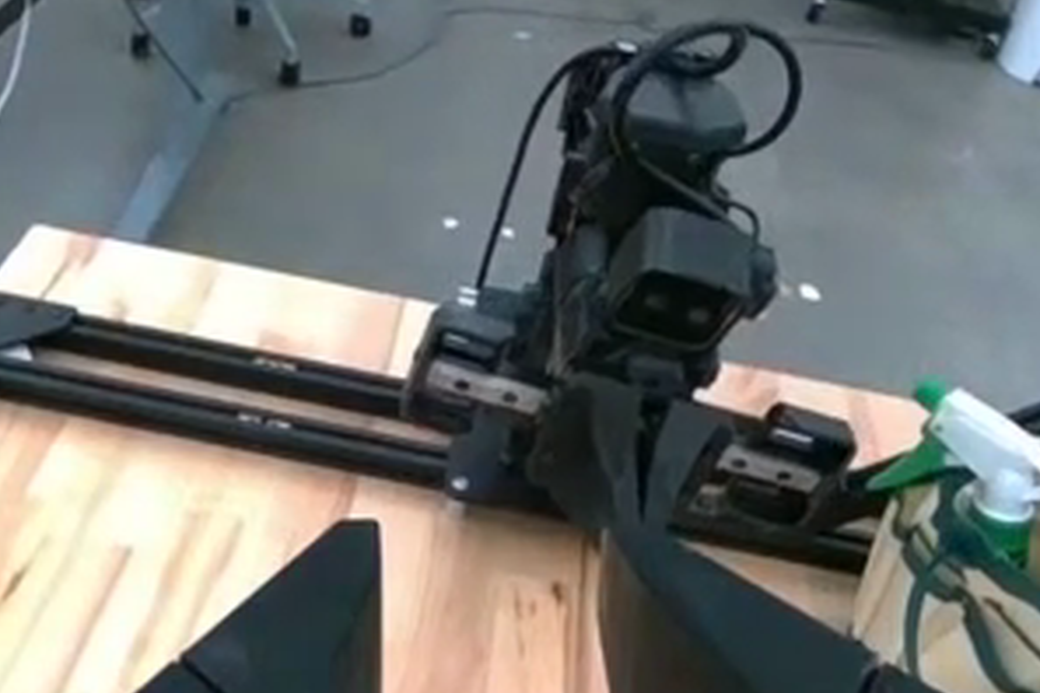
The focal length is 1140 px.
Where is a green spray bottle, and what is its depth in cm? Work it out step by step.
Pixel: (971, 439)
Opposite edges: (968, 515), (1016, 425)
Span in the image = √((1016 - 968)² + (515 - 425)²) = 102 px
Real span ≈ 4.9 cm
Distance = focal length · real span / span in the image = 1140 · 4.9 / 102 = 54.8 cm
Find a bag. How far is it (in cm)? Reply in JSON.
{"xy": [982, 624], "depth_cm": 52.9}
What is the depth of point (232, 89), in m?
2.814
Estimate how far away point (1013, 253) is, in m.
2.710
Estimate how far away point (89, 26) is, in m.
2.960
